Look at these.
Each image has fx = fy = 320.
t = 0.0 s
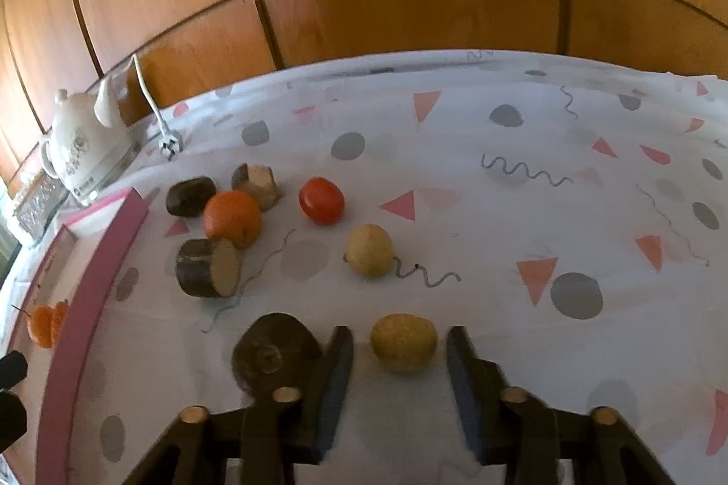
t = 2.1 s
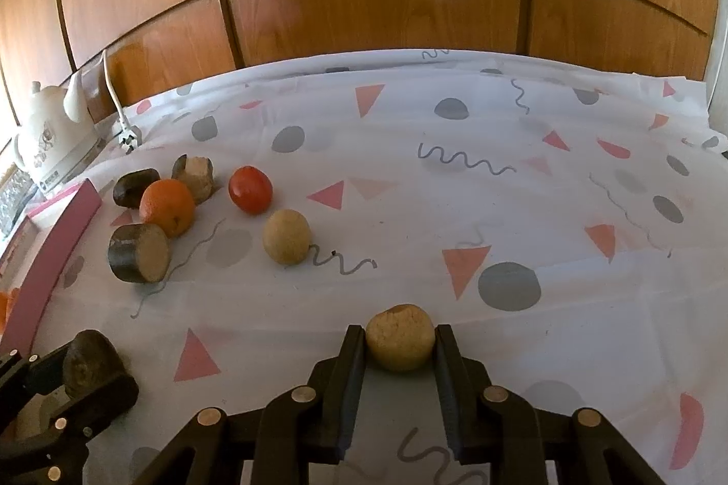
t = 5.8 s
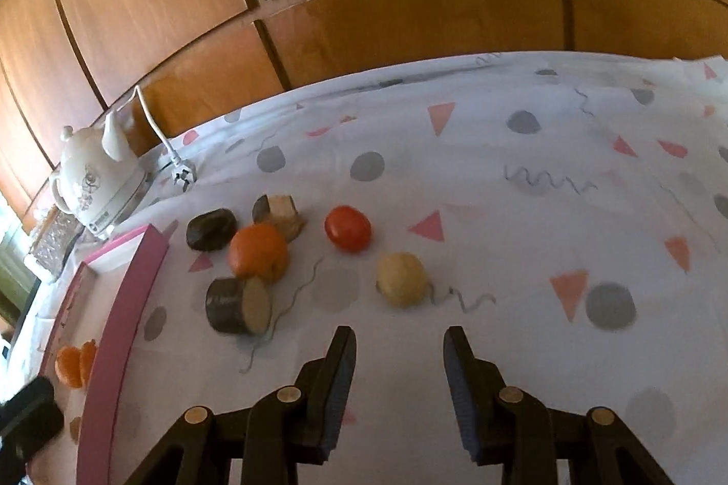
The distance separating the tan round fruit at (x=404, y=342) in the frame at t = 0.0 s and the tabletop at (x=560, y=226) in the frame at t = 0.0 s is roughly 5 inches.
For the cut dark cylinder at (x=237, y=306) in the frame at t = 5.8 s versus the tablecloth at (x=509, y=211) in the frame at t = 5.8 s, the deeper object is the tablecloth.
